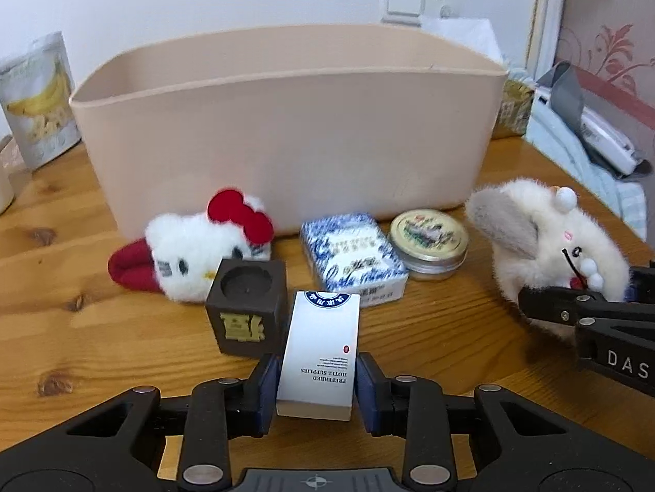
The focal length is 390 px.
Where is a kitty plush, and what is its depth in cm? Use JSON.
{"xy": [210, 252], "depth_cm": 19.6}
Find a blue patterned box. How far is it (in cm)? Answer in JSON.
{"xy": [354, 257], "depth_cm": 21.9}
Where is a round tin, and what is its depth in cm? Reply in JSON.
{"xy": [429, 239], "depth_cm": 23.4}
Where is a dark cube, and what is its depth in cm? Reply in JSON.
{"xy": [248, 314], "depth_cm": 16.4}
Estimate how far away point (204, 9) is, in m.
0.501
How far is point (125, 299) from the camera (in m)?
0.223
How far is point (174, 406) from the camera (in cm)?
9.4
